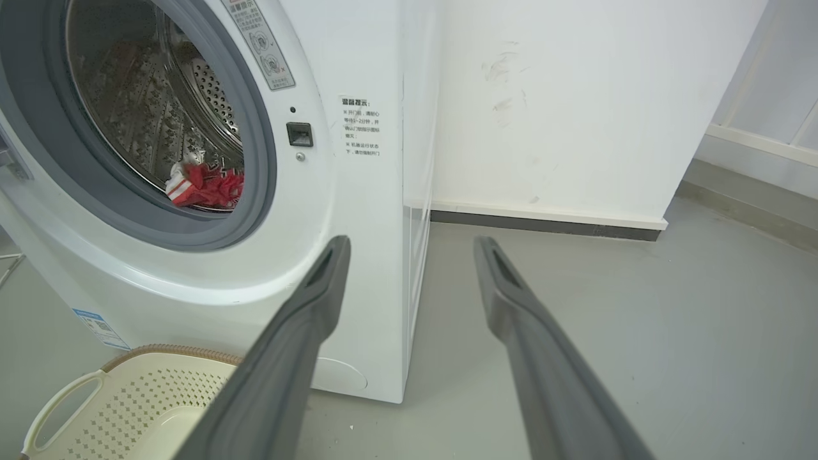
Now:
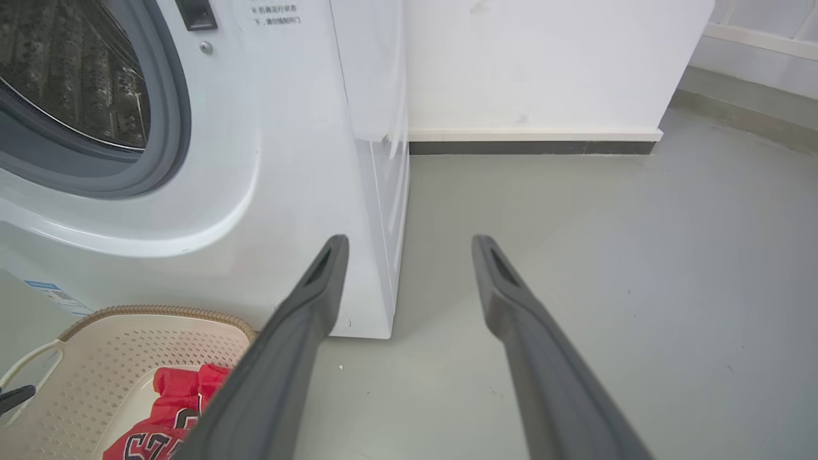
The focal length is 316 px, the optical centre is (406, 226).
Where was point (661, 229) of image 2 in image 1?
[666, 316]
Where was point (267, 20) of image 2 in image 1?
[355, 151]
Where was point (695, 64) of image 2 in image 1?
[702, 158]
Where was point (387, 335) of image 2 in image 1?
[399, 399]
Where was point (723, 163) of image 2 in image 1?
[727, 255]
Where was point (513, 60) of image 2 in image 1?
[530, 150]
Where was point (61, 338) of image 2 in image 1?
[104, 369]
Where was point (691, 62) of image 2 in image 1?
[697, 157]
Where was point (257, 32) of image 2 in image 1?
[346, 156]
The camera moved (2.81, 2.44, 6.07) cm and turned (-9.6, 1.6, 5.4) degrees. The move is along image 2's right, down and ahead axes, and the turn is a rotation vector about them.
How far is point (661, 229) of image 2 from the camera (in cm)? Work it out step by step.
In image 1: (666, 316)
Lens distortion: too large to triangulate
Depth by eye: about 67.8 cm
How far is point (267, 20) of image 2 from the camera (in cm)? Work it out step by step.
In image 1: (355, 151)
Lens distortion: small
With the camera's turn undone = (355, 151) rotated by (9.6, -1.6, -5.4) degrees = (333, 98)
Shift in y = 98 - 20 = 78 px
Pixels from centre = 98 - 226 = -128 px
Depth = (focal length * move down - pixels from centre * move ahead) / shift = (316 * 2.44 - (-128) * 6.07) / 78 = (771.04 - (-776.96)) / 78 = 1548 / 78 = 19.8 cm
